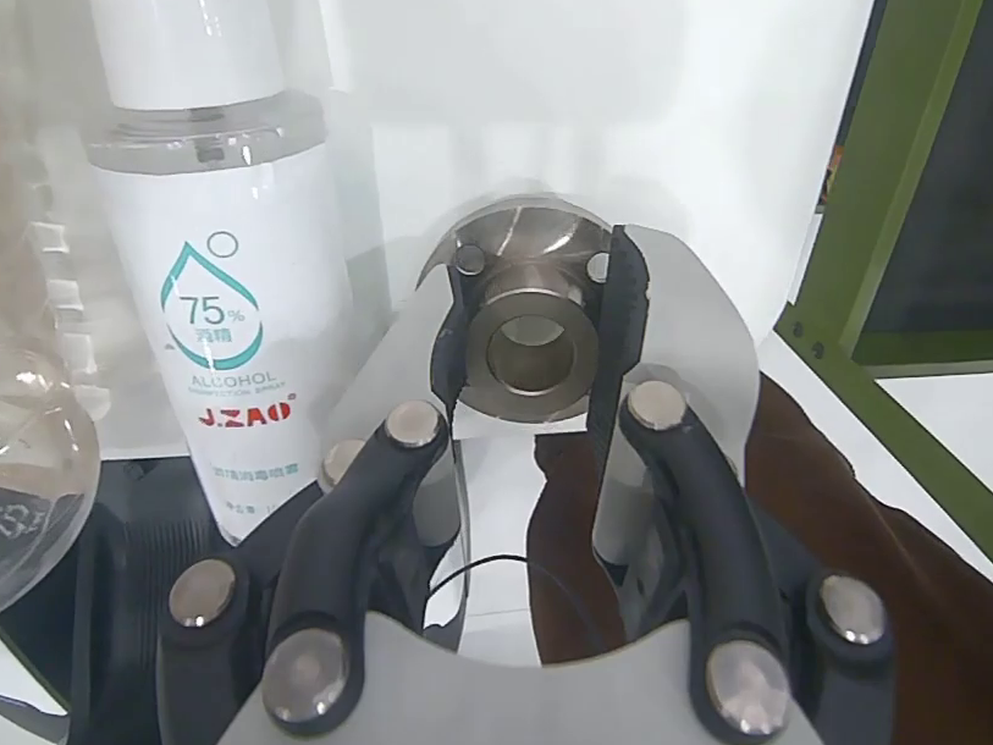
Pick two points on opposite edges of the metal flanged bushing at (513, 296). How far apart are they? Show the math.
Real span: about 4.9 cm
Opposite edges: (501, 419), (524, 198)
Span in pixels = sqrt((524 - 501)^2 + (419 - 198)^2) = 222 px
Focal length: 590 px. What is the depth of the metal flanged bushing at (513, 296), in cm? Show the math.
Depth = focal length * real span / span in pixels = 590 * 4.9 / 222 = 13.0 cm
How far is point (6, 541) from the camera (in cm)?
11.6
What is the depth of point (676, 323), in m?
0.103
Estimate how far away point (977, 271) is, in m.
0.417
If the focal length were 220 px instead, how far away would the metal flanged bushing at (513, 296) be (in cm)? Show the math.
Depth = focal length * real span / span in pixels = 220 * 4.9 / 222 = 4.9 cm
